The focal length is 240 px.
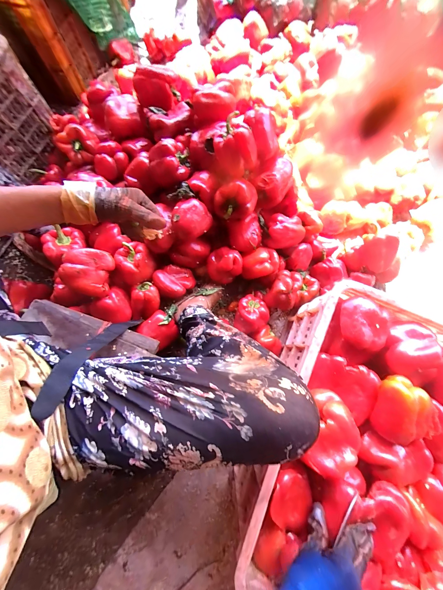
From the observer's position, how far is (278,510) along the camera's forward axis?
35.4 centimetres

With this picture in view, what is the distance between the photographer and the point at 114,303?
562mm

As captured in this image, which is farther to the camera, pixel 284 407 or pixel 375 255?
pixel 375 255

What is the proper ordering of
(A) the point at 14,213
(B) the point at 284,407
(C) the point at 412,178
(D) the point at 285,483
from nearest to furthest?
(B) the point at 284,407 < (A) the point at 14,213 < (D) the point at 285,483 < (C) the point at 412,178

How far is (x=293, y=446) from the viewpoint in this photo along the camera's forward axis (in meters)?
0.235

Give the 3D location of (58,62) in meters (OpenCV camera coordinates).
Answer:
(-0.495, -0.709, 0.717)

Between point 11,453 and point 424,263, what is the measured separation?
1.073 metres

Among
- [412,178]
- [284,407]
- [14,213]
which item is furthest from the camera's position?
[412,178]

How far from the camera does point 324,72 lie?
731 millimetres

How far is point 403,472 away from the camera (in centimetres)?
38.0

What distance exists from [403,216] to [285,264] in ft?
1.607

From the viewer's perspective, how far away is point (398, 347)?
0.406 metres

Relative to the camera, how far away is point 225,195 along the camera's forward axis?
1.729 feet

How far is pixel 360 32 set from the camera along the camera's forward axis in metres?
0.809

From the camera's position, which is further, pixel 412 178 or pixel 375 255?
pixel 412 178

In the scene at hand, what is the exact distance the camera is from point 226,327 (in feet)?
1.422

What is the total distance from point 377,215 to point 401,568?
0.756 meters

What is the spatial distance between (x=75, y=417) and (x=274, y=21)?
125.6 centimetres

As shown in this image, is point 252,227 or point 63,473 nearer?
point 63,473

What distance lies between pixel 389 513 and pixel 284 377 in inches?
11.61

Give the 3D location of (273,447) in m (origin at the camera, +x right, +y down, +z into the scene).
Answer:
(0.053, 0.154, 0.237)

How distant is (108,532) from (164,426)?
569mm

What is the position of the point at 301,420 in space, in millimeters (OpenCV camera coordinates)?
(80, 126, 235)
